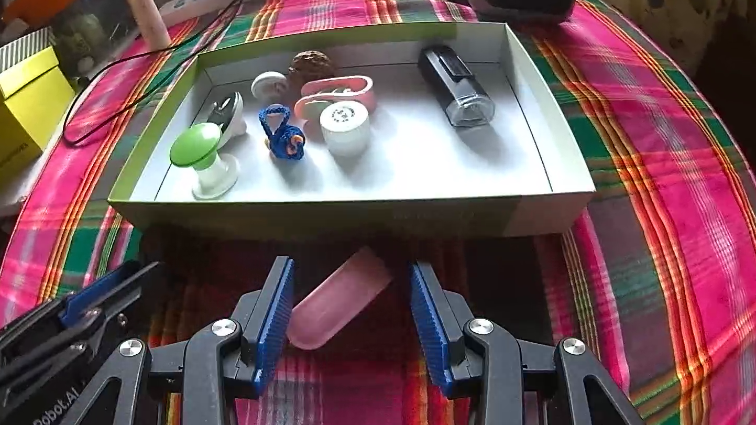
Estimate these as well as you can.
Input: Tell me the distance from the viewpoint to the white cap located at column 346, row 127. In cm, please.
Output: about 16.8 cm
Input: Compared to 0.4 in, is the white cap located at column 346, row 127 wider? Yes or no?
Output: yes
